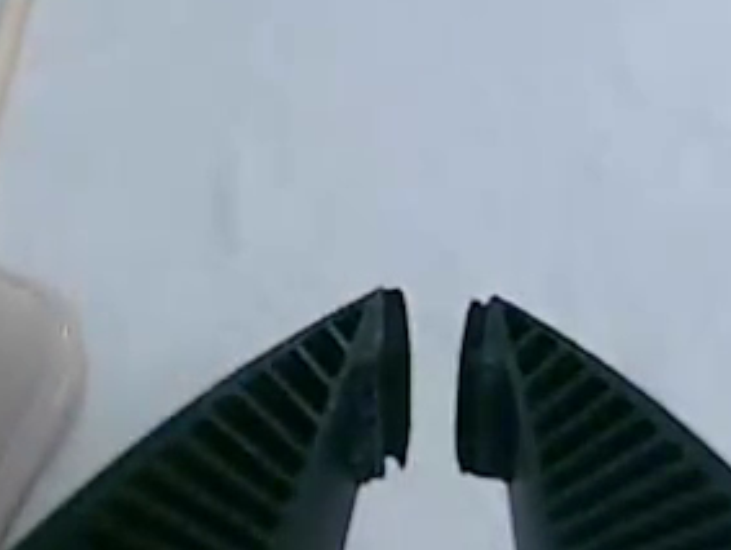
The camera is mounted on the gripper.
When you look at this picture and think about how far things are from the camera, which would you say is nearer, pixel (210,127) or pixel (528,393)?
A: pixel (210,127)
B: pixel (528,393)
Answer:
B: pixel (528,393)
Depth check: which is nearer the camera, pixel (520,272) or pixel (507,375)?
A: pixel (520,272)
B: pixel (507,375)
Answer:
B: pixel (507,375)
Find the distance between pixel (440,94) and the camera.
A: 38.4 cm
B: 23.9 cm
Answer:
B: 23.9 cm
